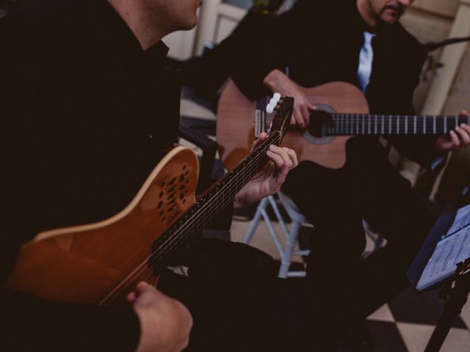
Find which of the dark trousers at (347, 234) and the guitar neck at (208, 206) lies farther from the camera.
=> The dark trousers.
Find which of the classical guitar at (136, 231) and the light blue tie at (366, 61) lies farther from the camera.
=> The light blue tie.
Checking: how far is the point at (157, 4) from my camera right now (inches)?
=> 49.3 in.
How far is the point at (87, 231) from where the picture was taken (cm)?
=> 107.1 cm.
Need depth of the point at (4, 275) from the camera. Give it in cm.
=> 101.3 cm.
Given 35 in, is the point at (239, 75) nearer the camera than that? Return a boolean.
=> False
